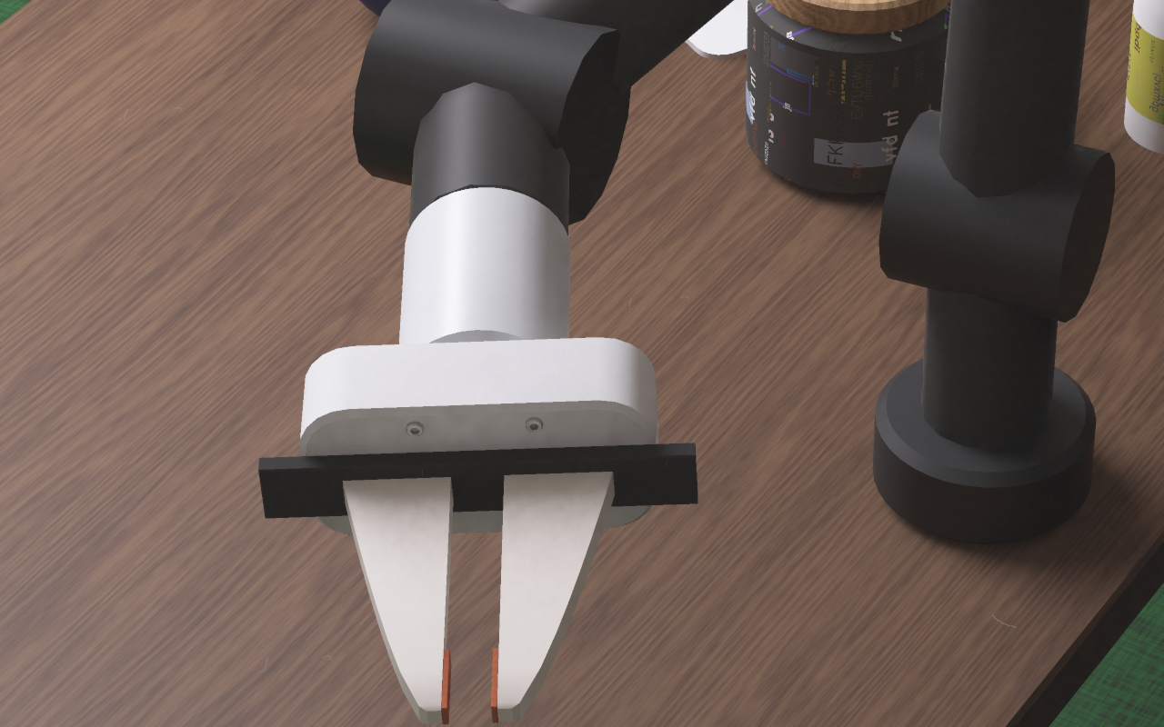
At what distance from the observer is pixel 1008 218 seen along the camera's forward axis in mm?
1586

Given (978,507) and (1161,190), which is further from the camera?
(1161,190)

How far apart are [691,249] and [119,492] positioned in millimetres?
267

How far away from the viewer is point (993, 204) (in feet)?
5.210

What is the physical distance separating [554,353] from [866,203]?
1.873 feet

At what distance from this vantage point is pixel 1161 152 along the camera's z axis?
186.0 cm

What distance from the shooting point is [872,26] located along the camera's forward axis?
1784 mm

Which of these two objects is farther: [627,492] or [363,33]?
[363,33]

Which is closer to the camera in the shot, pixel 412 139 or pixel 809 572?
pixel 412 139

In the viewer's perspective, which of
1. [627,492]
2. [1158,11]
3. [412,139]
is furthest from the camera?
[1158,11]

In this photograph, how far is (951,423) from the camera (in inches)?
65.16

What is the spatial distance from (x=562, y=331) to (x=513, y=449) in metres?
0.054

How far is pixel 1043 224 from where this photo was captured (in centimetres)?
158.2

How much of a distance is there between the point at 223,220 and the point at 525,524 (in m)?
0.595

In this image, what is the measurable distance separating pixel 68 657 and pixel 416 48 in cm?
33.9

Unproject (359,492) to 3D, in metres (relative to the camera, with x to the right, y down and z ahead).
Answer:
(-0.063, 0.037, 1.273)

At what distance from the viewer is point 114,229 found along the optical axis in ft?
5.991

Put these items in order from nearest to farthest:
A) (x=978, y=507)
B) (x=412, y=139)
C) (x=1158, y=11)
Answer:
(x=412, y=139)
(x=978, y=507)
(x=1158, y=11)

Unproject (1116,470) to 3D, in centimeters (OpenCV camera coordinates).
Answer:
(20.3, 4.1, 170.1)

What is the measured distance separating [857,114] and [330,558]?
0.304 metres

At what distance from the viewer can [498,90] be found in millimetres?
1378

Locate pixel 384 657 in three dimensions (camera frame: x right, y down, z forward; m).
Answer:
(-0.072, 0.107, 1.621)

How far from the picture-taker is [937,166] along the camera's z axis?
62.88 inches
